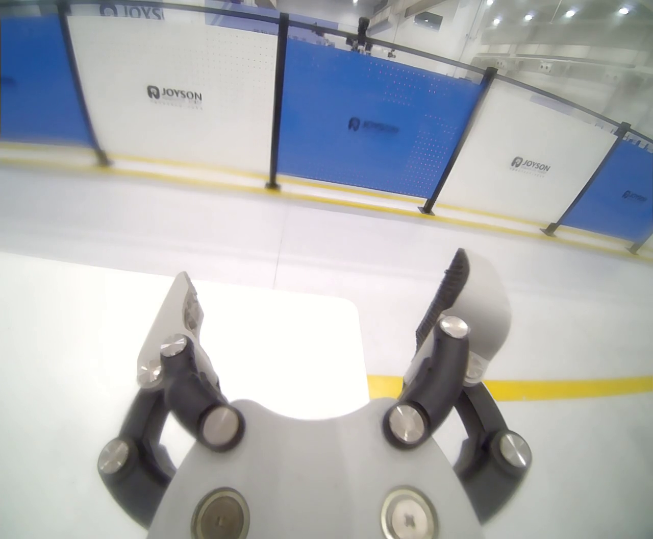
Question: What is the distance between the camera and point [249, 187]?
[A] 201 centimetres
[B] 496 centimetres
[C] 315 centimetres
Answer: [A]

Question: I'd like to know the distance between point [89, 189] and point [559, 448].
[A] 485 centimetres
[B] 774 centimetres
[C] 304 centimetres
Answer: [C]

Question: How far apart, point to point, are point [360, 383] and point [210, 258]?
[A] 81 centimetres
[B] 194 centimetres
[C] 125 centimetres
Answer: [C]

Question: How far does the camera sit from point [89, 189]?
[A] 85 centimetres
[B] 166 centimetres
Answer: [B]

Question: Looking at this photo, what's the depth of point [360, 383]?
[A] 65 centimetres
[B] 38 centimetres
Answer: [B]

